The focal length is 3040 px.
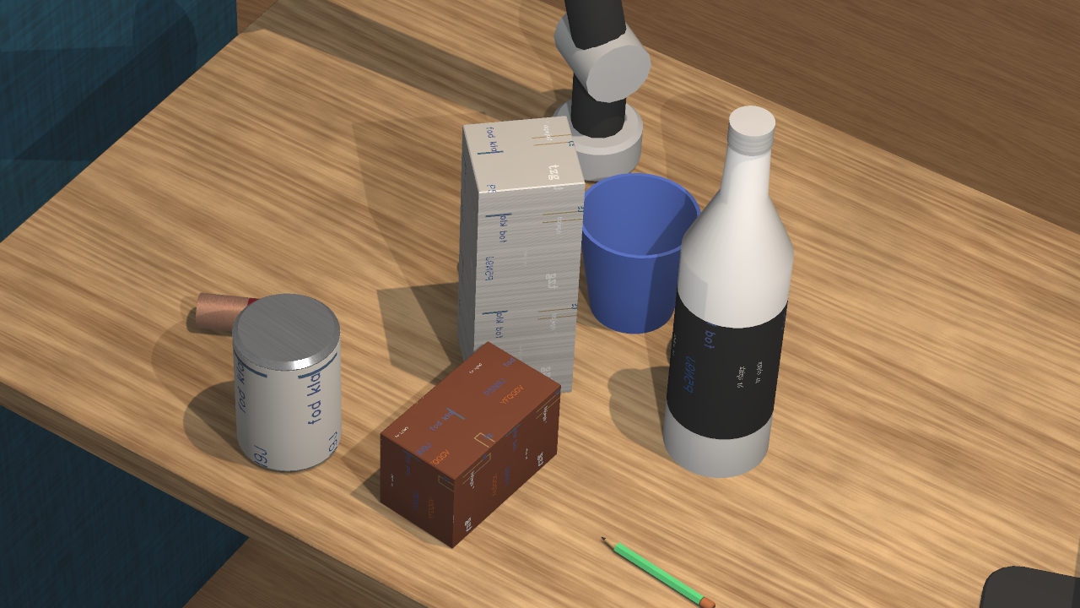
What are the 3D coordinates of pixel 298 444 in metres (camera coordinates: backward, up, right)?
(-2.112, -0.098, -0.168)

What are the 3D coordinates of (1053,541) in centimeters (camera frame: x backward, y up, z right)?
(-211.6, -16.5, 35.7)

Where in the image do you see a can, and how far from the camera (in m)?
(288,382), 2.067 m

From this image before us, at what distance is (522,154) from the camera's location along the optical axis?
207.5 cm

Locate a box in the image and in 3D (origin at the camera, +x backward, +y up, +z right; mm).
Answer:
[469, 443], at (-2063, -95, -48)

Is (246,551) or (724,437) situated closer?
(724,437)

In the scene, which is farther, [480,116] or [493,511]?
[480,116]

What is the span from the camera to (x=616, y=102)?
232.6 centimetres

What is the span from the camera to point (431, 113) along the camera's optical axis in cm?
241.2

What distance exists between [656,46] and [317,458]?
1.813 metres

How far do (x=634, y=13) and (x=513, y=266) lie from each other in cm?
184.8

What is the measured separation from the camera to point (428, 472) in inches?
80.95

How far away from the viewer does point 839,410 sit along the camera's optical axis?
86.52 inches

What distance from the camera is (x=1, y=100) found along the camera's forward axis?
8.169 feet

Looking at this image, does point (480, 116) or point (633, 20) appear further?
point (633, 20)

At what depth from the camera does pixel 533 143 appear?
208.3 cm

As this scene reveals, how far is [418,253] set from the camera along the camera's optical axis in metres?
2.298

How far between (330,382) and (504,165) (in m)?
0.192

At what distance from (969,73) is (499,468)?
1.893m
